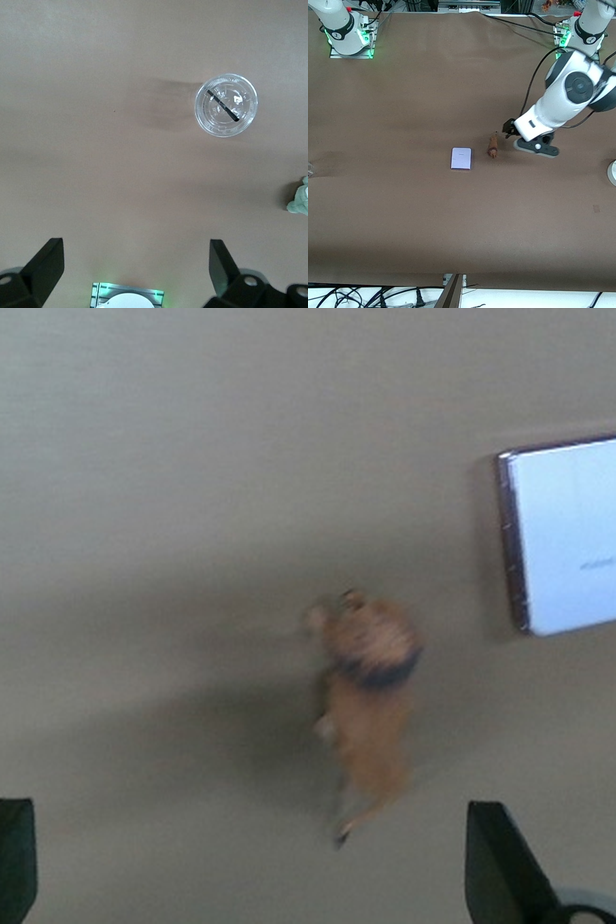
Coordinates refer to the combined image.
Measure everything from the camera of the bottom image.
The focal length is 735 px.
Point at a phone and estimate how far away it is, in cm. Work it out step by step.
Position in the image: (580, 535)
Edges: (572, 442), (593, 626)
Size in the image = √((593 − 572)² + (626 − 442)²) = 185 px
True size ≈ 8.6 cm
Depth = focal length × true size ÷ size in the image = 735 × 8.6 ÷ 185 = 34.2 cm
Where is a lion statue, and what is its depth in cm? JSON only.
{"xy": [369, 705], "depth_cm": 29.3}
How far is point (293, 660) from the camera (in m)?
0.33
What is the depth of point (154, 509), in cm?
30.6
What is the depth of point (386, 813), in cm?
34.2
